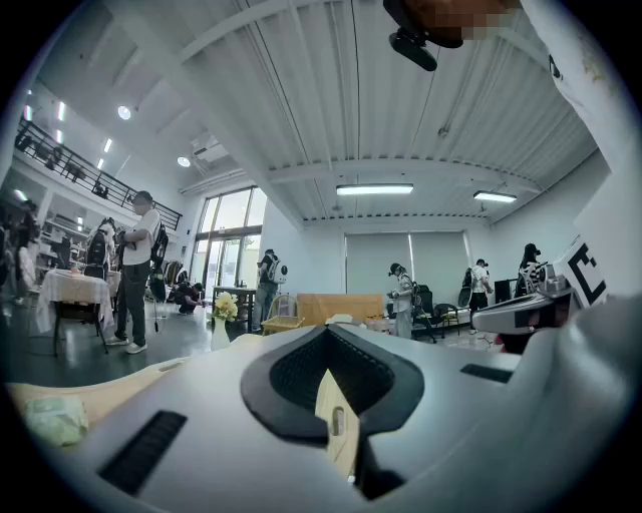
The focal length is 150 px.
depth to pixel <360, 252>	12.6 feet
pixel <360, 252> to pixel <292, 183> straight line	7.7 feet
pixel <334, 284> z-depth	11.9 feet
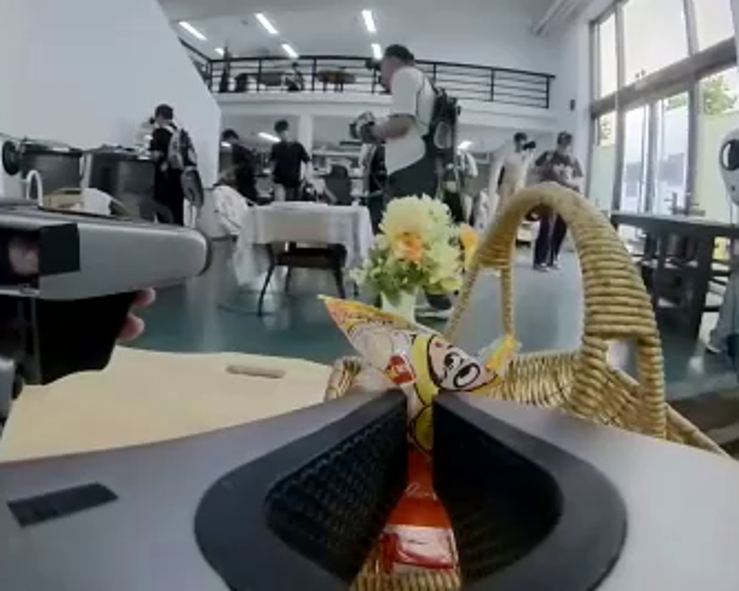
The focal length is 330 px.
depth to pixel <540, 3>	13.7 feet
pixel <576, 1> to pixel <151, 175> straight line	21.3 feet
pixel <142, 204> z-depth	8.3 feet
